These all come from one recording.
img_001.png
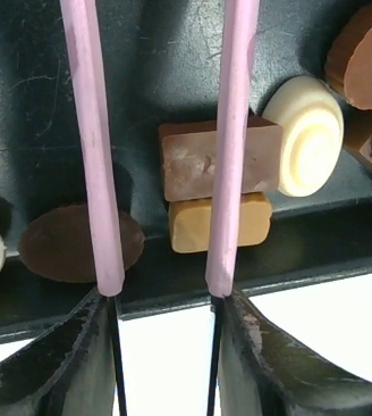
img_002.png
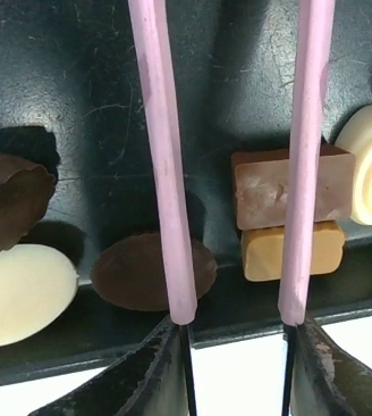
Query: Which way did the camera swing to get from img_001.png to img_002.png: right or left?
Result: left
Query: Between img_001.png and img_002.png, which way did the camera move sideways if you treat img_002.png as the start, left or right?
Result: right
